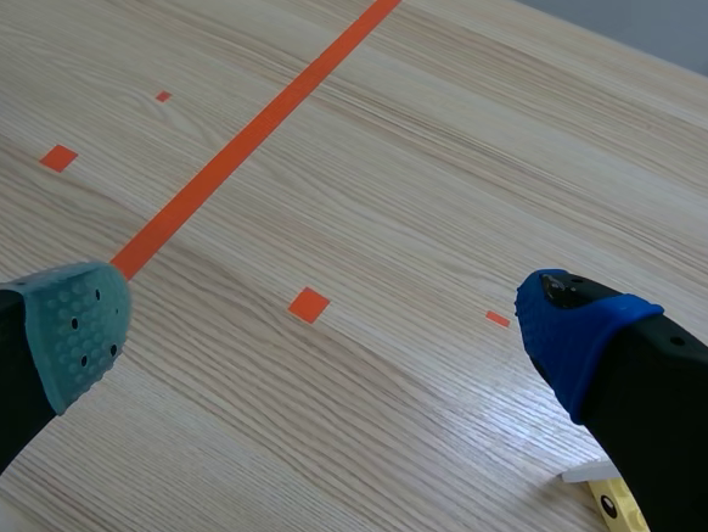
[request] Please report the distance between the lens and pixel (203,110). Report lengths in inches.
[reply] 14.9
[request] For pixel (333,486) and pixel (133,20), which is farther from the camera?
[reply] pixel (133,20)
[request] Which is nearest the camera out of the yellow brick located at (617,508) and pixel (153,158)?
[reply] yellow brick located at (617,508)
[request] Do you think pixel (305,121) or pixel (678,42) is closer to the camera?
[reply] pixel (305,121)
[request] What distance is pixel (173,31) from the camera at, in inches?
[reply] 16.6
